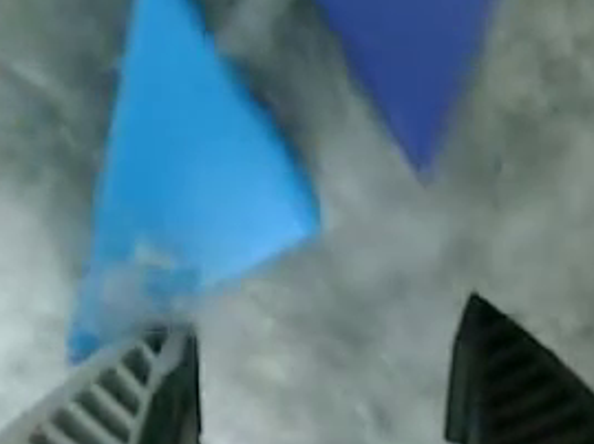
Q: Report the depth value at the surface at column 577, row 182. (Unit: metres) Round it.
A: 0.12
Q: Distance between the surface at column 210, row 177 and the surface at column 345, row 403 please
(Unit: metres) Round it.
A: 0.04
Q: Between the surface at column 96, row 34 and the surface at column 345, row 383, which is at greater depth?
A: surface at column 345, row 383
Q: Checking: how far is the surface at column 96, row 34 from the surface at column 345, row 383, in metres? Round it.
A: 0.06
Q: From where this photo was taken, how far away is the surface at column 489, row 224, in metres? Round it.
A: 0.12
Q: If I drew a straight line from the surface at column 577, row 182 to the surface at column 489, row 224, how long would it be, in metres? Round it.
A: 0.01
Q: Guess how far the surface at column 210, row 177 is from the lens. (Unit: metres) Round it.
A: 0.11
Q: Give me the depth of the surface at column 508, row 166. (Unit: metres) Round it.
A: 0.12
